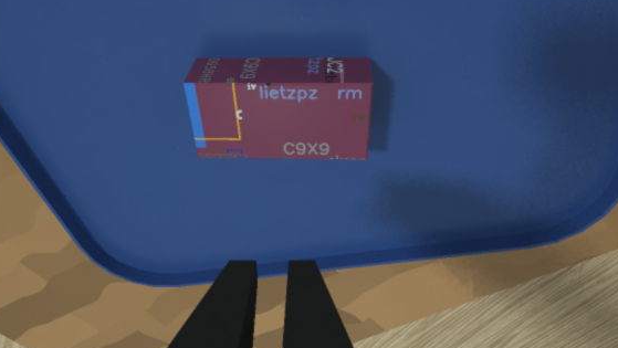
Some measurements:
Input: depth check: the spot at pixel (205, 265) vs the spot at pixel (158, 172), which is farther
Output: spot at pixel (205, 265)
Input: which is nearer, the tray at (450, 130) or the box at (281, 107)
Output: box
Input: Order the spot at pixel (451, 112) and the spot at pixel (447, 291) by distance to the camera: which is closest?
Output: spot at pixel (451, 112)
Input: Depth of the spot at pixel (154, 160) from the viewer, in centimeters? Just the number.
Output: 25.9
